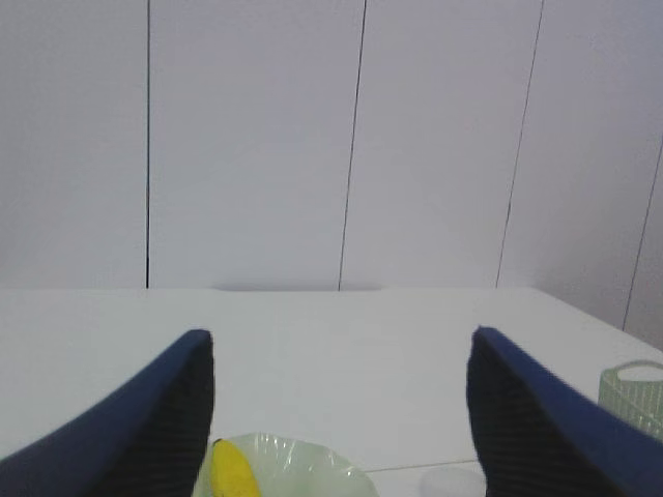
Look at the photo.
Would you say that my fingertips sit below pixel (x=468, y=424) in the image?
no
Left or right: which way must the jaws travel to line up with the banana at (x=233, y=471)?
left
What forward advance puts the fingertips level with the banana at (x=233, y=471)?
0.237m
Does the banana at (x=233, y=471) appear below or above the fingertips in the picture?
below
